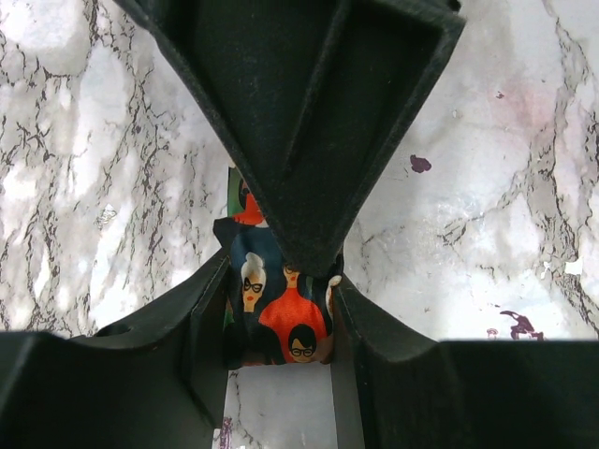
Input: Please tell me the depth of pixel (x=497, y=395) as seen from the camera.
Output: 0.032 m
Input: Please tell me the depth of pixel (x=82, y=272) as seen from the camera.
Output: 0.160 m
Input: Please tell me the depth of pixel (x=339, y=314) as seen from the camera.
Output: 0.100 m
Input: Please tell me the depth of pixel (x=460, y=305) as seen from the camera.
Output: 0.150 m
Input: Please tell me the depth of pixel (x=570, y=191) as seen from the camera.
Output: 0.156 m
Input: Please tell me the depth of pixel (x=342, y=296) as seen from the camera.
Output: 0.107 m
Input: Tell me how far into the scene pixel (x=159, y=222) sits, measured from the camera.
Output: 0.162 m
